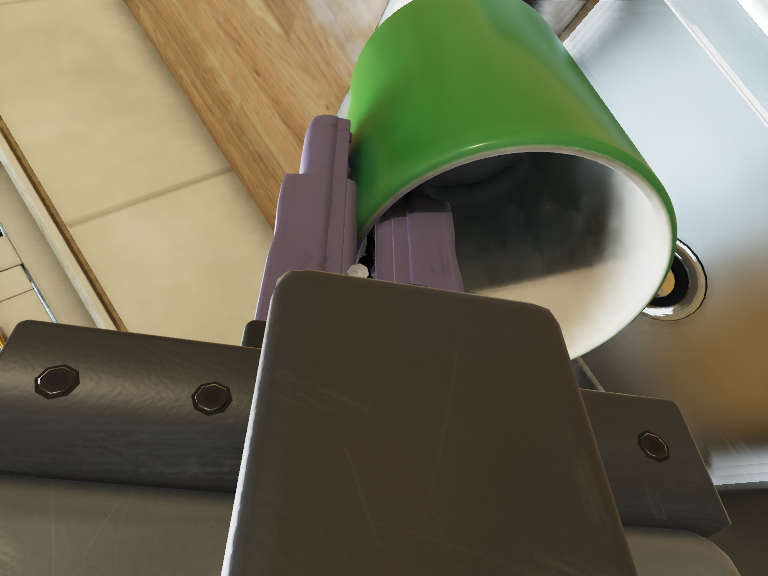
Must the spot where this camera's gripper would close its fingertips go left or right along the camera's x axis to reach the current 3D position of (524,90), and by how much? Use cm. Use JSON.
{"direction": "right", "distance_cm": 3.7}

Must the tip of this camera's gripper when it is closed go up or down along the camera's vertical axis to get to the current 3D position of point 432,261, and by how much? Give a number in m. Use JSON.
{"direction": "down", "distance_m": 0.029}

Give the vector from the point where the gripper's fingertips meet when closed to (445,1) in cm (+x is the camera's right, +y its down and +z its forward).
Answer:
(2.5, -4.9, 0.6)

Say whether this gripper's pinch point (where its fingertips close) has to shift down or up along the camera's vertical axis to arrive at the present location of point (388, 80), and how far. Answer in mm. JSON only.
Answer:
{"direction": "up", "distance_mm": 20}

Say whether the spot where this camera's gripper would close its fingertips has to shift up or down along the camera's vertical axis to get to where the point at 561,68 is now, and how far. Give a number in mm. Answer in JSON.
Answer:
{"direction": "up", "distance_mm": 19}

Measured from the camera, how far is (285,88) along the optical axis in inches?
20.39

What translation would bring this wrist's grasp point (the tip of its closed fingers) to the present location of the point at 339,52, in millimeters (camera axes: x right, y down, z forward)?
(-28, -153, 281)

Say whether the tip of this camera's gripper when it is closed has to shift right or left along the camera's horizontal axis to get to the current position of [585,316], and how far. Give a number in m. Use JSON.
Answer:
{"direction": "right", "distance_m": 0.063}

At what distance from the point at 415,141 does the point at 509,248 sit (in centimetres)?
8.4

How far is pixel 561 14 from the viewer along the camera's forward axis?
43.6 cm

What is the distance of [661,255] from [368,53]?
10.4cm

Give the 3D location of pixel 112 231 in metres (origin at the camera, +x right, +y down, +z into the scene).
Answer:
(-0.299, -0.062, 0.605)

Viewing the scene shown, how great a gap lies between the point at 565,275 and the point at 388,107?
0.075 m

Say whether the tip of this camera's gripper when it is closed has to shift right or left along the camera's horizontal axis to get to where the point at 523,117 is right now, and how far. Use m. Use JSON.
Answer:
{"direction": "right", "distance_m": 0.034}

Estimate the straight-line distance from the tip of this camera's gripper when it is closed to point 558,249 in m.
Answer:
0.068

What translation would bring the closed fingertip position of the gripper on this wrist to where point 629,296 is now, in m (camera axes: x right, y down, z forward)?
(0.070, 0.036, -0.013)

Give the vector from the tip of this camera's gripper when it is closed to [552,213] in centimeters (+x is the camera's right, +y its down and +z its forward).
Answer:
(6.3, 0.9, 2.8)

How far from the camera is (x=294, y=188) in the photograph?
0.117 m

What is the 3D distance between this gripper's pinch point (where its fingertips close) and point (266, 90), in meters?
0.438

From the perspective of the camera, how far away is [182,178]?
0.660 m
